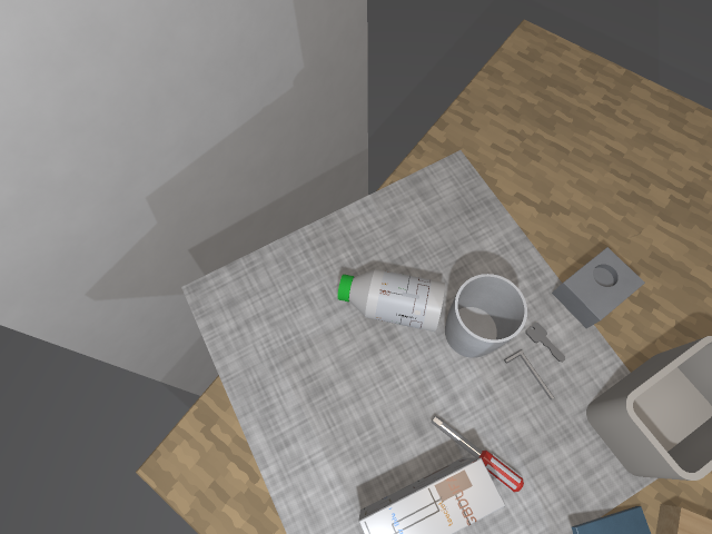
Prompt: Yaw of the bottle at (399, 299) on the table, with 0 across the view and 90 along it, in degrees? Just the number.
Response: 13

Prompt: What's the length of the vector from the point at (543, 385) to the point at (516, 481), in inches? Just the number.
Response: 4.1

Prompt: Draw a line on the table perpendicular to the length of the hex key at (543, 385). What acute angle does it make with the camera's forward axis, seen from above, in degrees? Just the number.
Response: 61

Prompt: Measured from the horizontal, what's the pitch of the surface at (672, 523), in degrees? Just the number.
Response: 90

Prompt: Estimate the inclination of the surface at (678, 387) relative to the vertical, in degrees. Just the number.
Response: 90

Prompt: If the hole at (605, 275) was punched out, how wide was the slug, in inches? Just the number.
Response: 1.1

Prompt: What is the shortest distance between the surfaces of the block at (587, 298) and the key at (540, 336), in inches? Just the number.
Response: 1.6

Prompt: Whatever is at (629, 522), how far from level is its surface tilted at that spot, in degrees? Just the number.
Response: 21

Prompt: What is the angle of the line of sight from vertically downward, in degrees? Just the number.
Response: 22

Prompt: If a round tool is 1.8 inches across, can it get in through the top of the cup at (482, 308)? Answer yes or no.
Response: Yes.

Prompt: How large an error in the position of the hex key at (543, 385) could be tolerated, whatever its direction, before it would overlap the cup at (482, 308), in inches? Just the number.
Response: 0.7

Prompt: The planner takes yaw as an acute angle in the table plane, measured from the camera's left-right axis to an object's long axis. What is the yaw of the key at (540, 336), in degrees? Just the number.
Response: 52

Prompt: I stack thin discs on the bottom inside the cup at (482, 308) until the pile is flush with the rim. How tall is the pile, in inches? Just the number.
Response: 3.5

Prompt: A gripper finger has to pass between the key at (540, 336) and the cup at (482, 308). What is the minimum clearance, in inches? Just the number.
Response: 1.3

